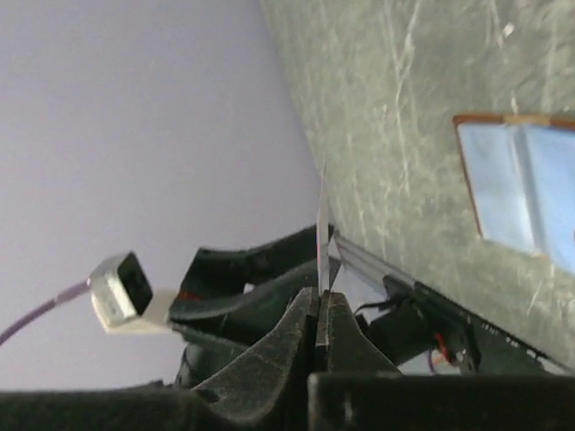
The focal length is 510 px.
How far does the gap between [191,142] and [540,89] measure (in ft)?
1.886

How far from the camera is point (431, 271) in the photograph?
0.546 metres

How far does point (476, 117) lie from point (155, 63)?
0.534m

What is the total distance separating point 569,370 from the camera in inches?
14.52

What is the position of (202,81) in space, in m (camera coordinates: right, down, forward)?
(-0.123, -0.197, 0.774)

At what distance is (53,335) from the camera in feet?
2.524

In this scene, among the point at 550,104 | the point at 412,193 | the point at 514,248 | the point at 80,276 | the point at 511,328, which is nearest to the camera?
the point at 550,104

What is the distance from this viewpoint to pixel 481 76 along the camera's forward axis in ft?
1.098

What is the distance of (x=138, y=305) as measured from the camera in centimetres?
38.2

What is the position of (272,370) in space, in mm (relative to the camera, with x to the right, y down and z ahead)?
(-2, 26, 84)

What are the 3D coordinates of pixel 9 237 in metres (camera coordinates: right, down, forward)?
(-0.378, 0.030, 0.741)

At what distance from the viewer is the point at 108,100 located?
747 millimetres

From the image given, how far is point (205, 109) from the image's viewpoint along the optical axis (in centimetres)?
78.1

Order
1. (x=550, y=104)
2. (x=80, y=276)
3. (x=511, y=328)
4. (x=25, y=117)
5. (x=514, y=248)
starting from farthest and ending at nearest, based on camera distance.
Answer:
(x=80, y=276) > (x=25, y=117) > (x=511, y=328) > (x=514, y=248) > (x=550, y=104)

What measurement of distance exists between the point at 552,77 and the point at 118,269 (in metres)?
0.312

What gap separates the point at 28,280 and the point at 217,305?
1.657 feet

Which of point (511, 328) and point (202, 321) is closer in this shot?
point (202, 321)

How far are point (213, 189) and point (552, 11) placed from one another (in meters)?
0.602

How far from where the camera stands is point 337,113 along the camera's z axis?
62.9 centimetres

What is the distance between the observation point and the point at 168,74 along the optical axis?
2.497 feet

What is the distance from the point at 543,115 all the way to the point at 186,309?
0.264 metres

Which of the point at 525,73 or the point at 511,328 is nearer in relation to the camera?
the point at 525,73
